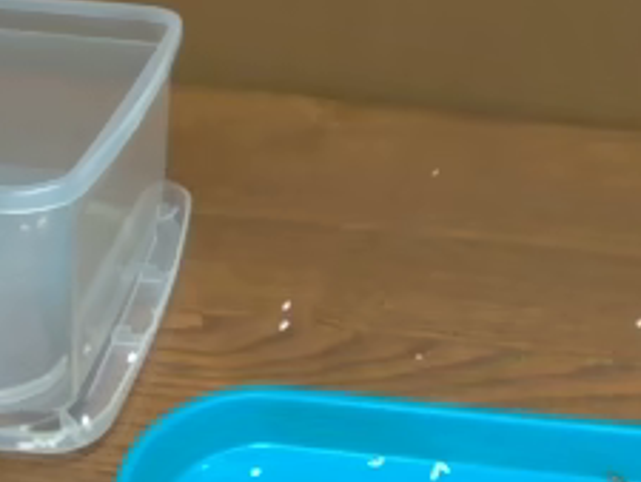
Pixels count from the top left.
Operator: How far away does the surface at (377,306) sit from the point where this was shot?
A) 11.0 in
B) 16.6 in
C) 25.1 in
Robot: B
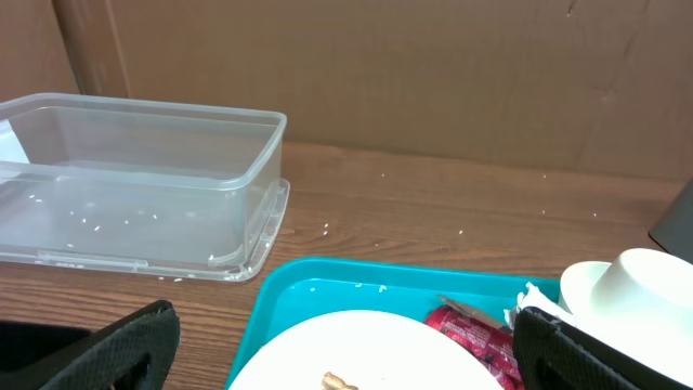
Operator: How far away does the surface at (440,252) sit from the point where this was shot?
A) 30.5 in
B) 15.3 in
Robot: B
